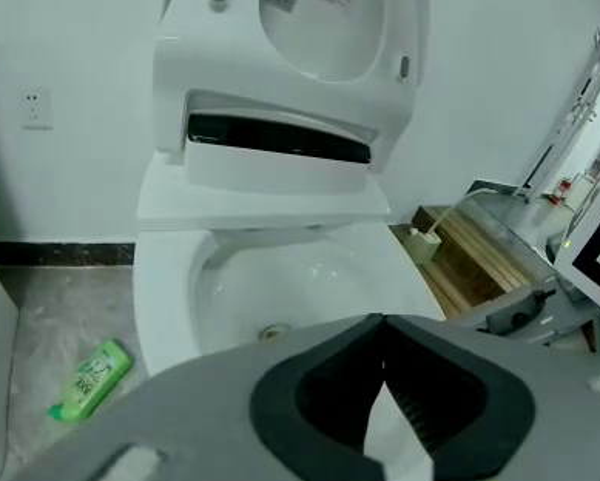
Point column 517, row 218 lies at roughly 116.3 cm from the camera.
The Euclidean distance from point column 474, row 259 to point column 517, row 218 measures 92.6 cm.
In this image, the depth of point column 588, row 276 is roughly 5.4 cm.
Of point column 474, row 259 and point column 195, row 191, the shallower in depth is point column 195, row 191.
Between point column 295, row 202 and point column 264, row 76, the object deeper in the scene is point column 295, row 202.
